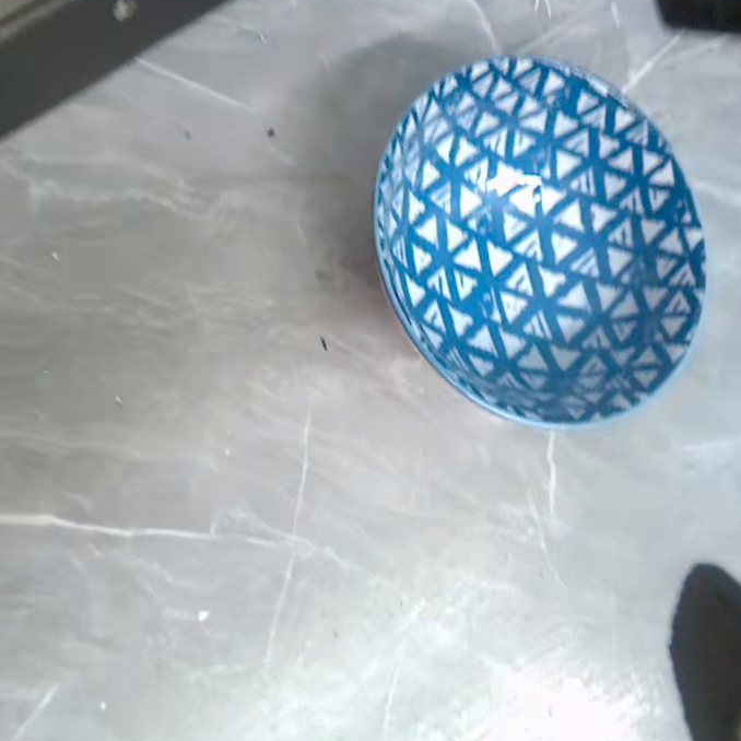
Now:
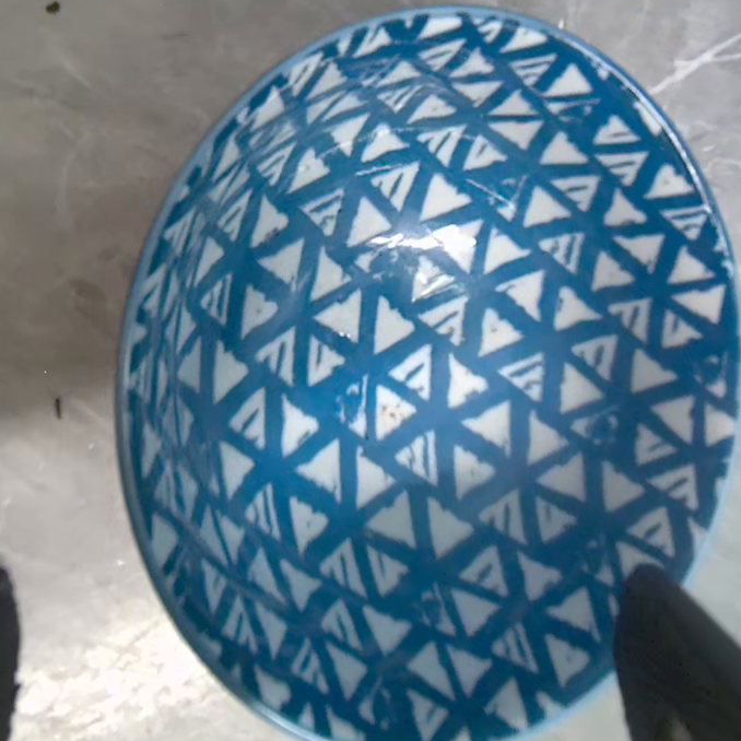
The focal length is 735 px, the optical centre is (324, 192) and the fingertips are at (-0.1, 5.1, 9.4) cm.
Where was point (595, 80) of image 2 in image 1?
[564, 76]
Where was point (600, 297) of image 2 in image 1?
[613, 202]
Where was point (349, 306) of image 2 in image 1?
[471, 251]
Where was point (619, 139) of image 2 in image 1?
[589, 105]
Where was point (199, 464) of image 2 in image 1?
[416, 329]
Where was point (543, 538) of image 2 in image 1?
[621, 339]
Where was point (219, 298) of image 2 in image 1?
[401, 253]
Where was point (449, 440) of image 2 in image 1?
[552, 313]
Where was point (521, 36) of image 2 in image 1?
[520, 64]
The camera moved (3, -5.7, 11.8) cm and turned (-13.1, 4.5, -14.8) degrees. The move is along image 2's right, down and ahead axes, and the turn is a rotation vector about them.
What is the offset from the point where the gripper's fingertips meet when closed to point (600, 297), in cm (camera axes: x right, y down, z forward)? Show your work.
Same point in image 1: (613, 202)
Lens distortion: small
Corrected for the turn = (613, 202) rotated by (13.1, -4.5, 14.8) degrees = (561, 101)
Disparity in y = 101 - 297 = -196 px
Pixels from centre = 101 - 192 = -91 px
Depth = (focal length * move down - pixels from centre * move ahead) / disparity = (735 * (-5.7) - (-91) * 11.8) / (-196) = (-4189.5 - (-1073.8)) / (-196) = -3115.7 / (-196) = 15.9 cm
Right of the camera ~ 6.0 cm
Down from the camera ~ 2.1 cm
From the fingertips = (right, down, depth) - fingertips = (6.0, 2.1, 15.9) - (-0.1, 5.1, 9.4) = (6.1, -3.0, 6.5) cm
If I closed now, would that point be between the fingertips? no
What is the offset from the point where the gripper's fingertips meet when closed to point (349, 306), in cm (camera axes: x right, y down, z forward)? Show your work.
Same point in image 1: (471, 251)
Lens distortion: small
Corrected for the turn = (471, 251) rotated by (13.1, -4.5, 14.8) degrees = (414, 112)
Disparity in y = 112 - 306 = -194 px
Pixels from centre = 112 - 192 = -80 px
Depth = (focal length * move down - pixels from centre * move ahead) / disparity = (735 * (-5.7) - (-80) * 11.8) / (-194) = (-4189.5 - (-944)) / (-194) = -3245.5 / (-194) = 16.7 cm
Right of the camera ~ 0.6 cm
Down from the camera ~ 2.4 cm
From the fingertips = (right, down, depth) - fingertips = (0.6, 2.4, 16.7) - (-0.1, 5.1, 9.4) = (0.7, -2.7, 7.3) cm
If I closed now, would that point be between the fingertips? no
